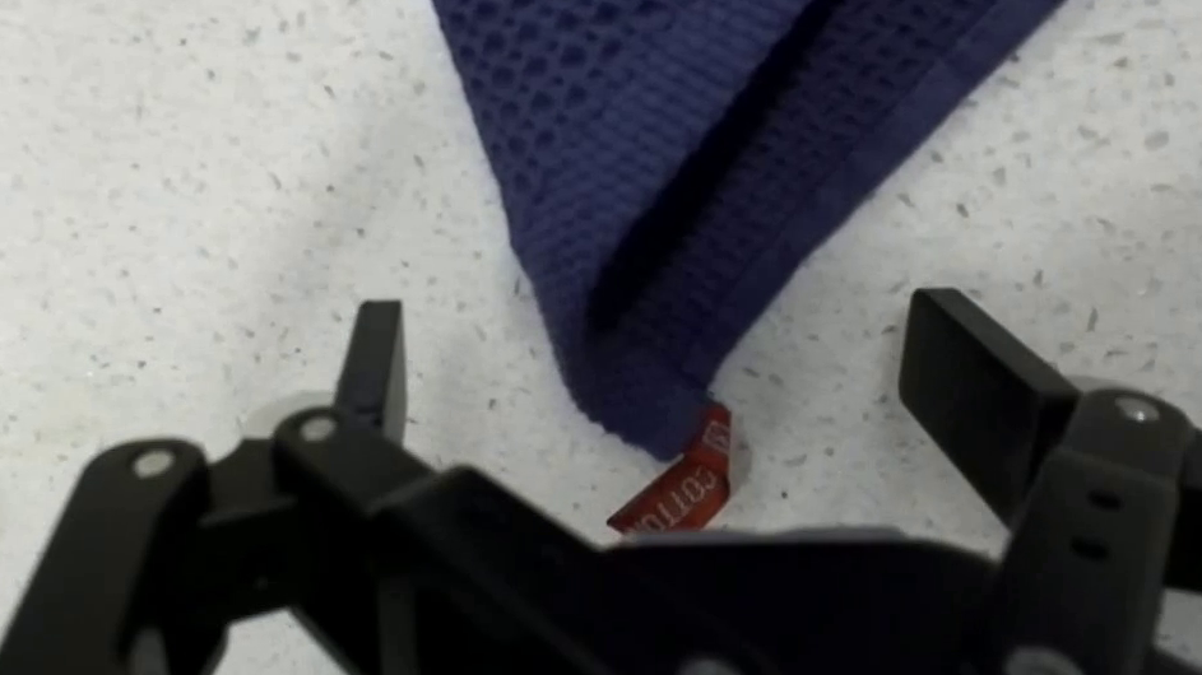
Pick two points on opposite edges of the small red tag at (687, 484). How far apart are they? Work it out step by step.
True size ≈ 1.4 cm
Endpoints: (669, 468), (719, 511)
Size in pixels = √((719 − 669)² + (511 − 468)²) = 66 px
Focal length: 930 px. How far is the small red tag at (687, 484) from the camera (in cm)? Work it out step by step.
Distance = focal length × true size / size in pixels = 930 × 1.4 / 66 = 19.7 cm
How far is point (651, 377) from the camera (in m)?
0.18
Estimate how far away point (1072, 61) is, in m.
0.15
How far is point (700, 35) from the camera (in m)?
0.14
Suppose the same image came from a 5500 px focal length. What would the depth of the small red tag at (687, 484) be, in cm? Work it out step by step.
Distance = focal length × true size / size in pixels = 5500 × 1.4 / 66 = 116.7 cm
